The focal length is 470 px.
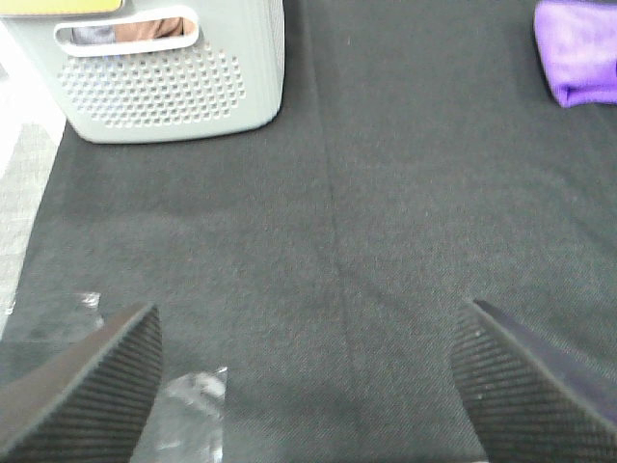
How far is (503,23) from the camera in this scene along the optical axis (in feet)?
1.59

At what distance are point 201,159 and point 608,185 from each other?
31.3cm

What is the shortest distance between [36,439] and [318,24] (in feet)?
1.62

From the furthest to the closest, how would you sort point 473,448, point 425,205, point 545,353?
point 425,205
point 473,448
point 545,353

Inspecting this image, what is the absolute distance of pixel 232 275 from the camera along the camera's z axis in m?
0.32

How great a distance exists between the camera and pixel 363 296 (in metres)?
0.31

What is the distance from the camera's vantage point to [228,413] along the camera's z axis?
0.873 ft

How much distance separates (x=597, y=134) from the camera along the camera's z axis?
38.7 centimetres

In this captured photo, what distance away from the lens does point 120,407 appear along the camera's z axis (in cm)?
9.7

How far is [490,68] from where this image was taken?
17.51 inches

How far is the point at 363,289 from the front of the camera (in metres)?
0.31

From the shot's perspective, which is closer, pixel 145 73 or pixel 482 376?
pixel 482 376

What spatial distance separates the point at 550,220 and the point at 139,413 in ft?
1.03

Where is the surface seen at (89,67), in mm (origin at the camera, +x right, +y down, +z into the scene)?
(-150, -99, 332)

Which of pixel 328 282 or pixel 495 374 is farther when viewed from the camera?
pixel 328 282

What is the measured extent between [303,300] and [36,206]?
0.23 m

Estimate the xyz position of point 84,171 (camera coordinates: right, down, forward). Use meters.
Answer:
(-0.181, -0.032, 0.390)

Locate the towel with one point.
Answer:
(580, 50)

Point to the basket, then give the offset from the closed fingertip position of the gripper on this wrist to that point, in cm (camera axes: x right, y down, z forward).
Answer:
(169,72), offset (-9.8, -13.0, 22.1)
